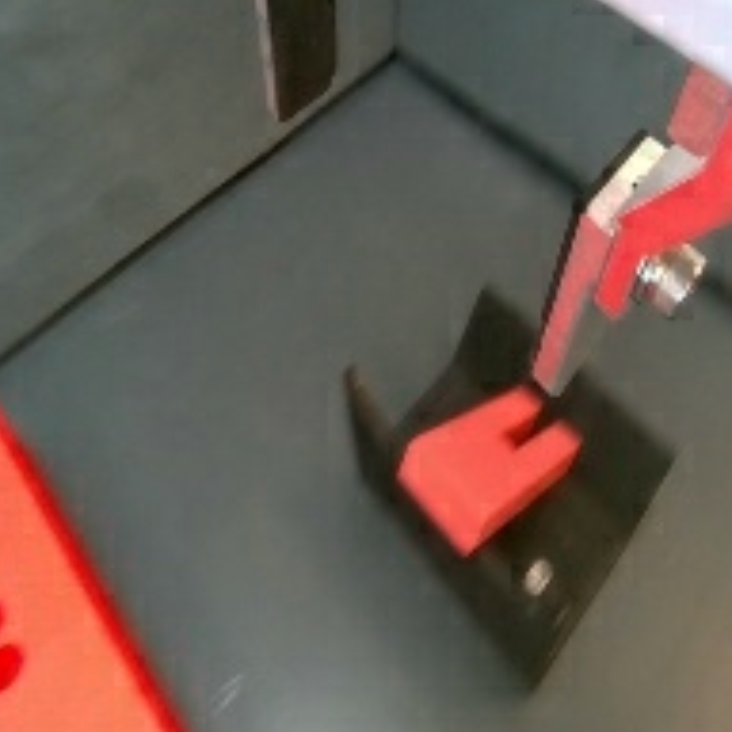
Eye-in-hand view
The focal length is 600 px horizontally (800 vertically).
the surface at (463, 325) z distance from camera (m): 0.376
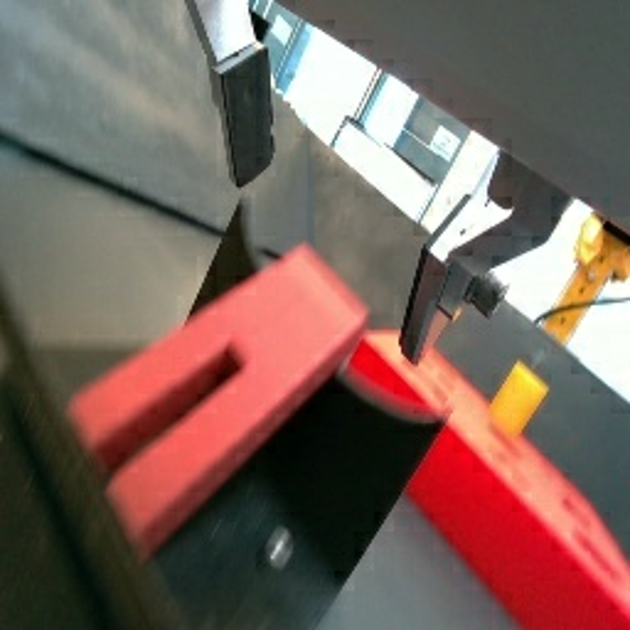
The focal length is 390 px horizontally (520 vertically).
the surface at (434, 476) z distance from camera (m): 0.262
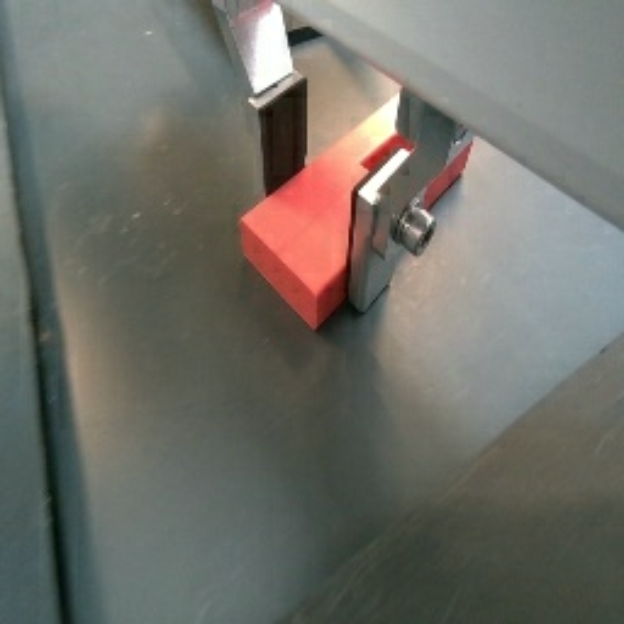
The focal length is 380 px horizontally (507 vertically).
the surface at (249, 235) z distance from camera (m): 0.138
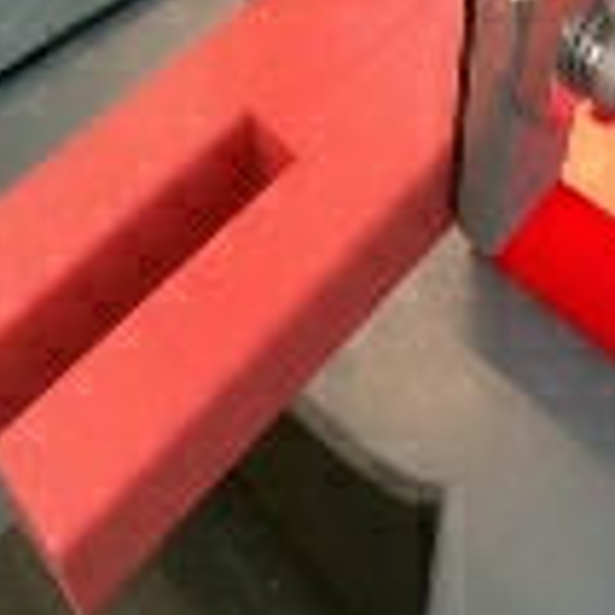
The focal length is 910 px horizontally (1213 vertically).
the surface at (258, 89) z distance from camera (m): 0.143
